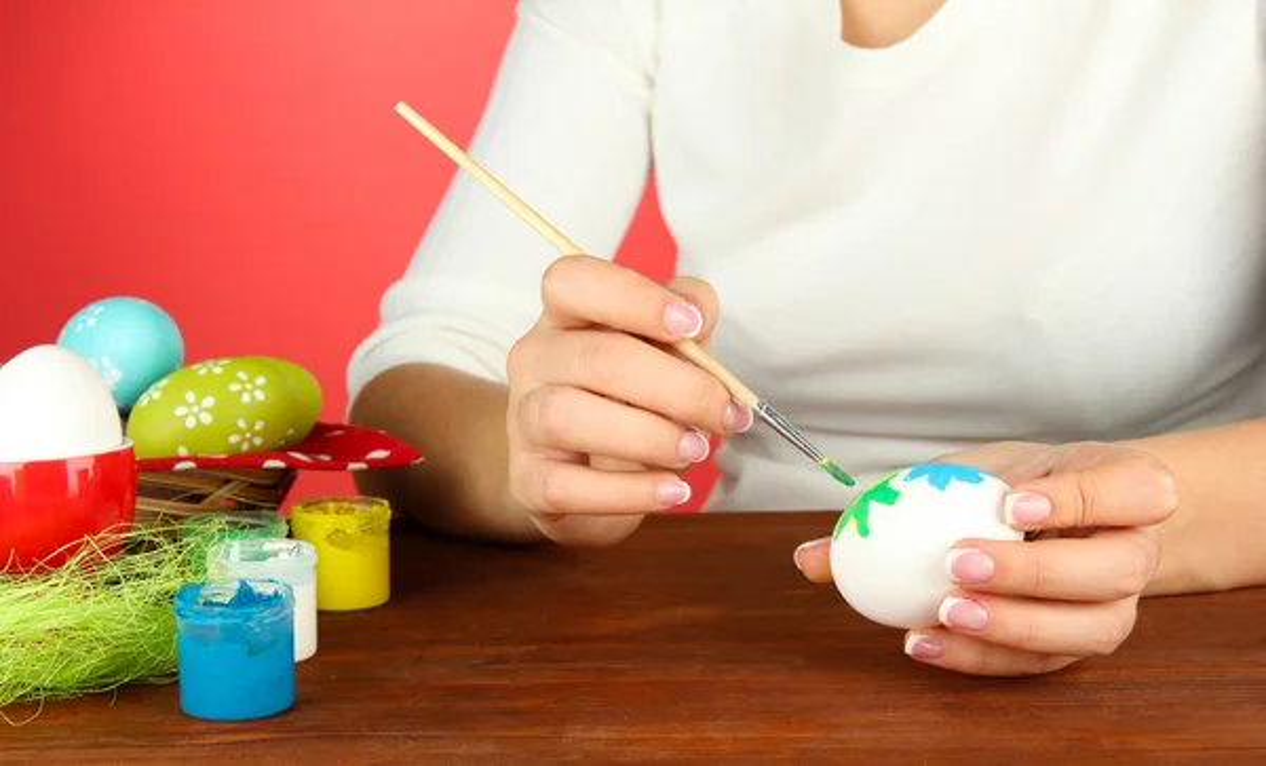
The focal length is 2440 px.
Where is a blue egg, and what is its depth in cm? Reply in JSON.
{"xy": [125, 345], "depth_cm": 83.1}
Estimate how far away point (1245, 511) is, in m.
0.703
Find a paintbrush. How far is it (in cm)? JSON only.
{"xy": [574, 250], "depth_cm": 68.8}
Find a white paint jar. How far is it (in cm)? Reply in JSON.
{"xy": [275, 568], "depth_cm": 64.4}
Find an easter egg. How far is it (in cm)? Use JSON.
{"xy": [912, 539], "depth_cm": 61.8}
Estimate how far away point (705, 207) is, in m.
0.895
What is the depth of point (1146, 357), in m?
0.824
